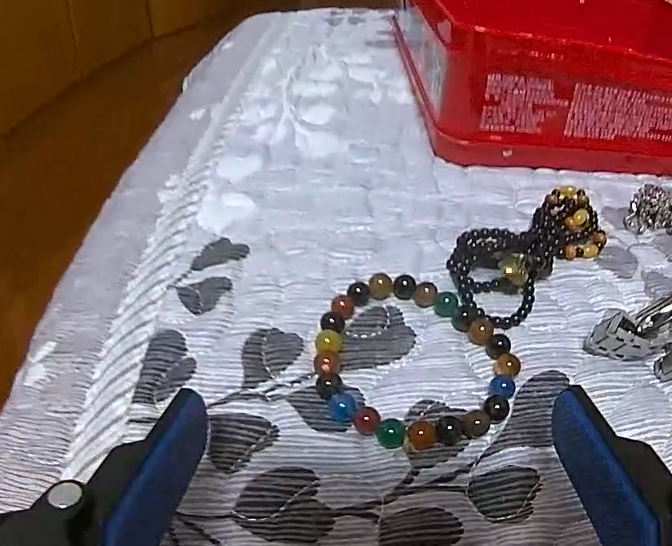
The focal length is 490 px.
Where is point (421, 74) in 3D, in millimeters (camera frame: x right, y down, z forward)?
(46, -111, 256)

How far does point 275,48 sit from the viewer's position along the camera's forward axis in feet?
1.105

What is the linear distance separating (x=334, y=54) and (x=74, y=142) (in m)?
1.190

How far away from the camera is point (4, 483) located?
4.46 inches

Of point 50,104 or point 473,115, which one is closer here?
point 473,115

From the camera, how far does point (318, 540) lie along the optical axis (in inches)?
4.29

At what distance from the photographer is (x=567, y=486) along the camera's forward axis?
0.115 meters

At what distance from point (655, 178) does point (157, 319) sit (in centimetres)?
25.4

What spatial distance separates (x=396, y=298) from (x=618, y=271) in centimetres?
9.2

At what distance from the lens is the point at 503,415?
0.131 m

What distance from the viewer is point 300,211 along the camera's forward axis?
200 millimetres

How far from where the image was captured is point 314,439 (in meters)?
0.130

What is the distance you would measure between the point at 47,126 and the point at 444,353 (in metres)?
1.569

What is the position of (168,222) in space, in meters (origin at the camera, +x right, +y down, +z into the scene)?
(-0.069, -0.020, 0.195)

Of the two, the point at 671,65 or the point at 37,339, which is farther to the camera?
the point at 671,65

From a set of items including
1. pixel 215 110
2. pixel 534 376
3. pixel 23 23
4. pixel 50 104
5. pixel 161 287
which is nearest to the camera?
pixel 534 376

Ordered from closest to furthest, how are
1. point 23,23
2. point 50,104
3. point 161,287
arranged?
point 161,287 < point 23,23 < point 50,104

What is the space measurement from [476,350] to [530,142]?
0.388 feet

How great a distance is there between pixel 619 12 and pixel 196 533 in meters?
0.491

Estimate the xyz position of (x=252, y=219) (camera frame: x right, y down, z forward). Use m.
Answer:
(-0.034, -0.021, 0.196)

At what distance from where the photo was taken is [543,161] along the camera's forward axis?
222 millimetres

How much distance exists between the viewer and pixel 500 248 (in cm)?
16.9

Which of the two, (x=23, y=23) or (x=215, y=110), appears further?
(x=23, y=23)
